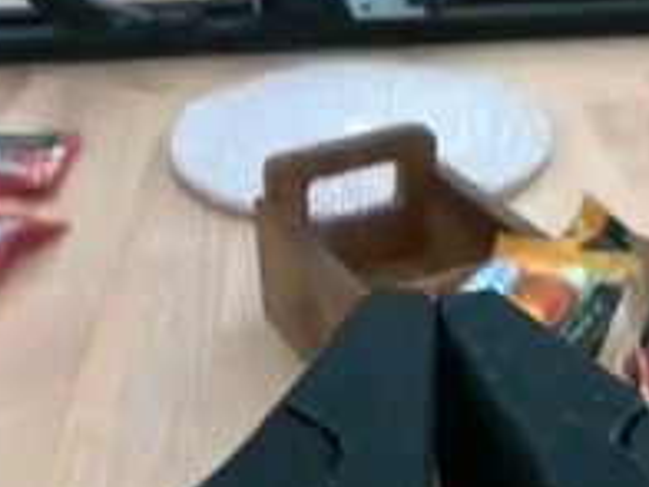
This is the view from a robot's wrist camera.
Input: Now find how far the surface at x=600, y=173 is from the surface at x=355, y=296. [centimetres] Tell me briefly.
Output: approx 22.3 centimetres
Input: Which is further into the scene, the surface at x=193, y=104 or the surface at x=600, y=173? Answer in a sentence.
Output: That would be the surface at x=193, y=104.
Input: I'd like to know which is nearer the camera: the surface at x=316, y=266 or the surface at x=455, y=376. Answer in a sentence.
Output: The surface at x=455, y=376 sits closer.
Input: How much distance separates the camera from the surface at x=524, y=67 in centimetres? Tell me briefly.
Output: 66.4 centimetres from the camera.
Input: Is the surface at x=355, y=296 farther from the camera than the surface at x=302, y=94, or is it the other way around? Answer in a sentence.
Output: My answer is the surface at x=302, y=94.
